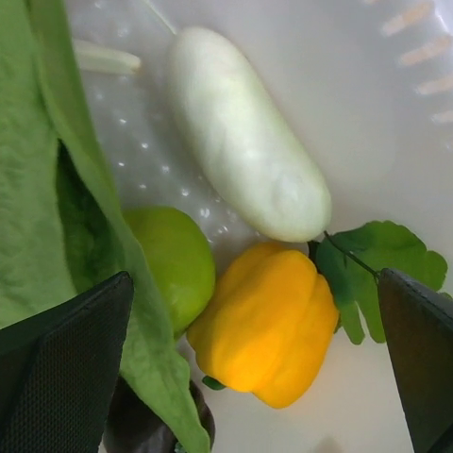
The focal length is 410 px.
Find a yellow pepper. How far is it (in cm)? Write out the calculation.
Pixel: (271, 326)
Edges: (230, 388), (310, 260)
Apparent span = √((310 − 230)² + (388 − 260)²) = 151 px
Real span ≈ 7.9 cm
Depth = focal length × real span ÷ apparent span = 410 × 7.9 ÷ 151 = 21.5 cm
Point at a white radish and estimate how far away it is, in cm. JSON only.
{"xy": [247, 142], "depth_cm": 20.2}
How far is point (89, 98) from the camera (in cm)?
22.8
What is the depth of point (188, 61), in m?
0.202
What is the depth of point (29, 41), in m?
0.143
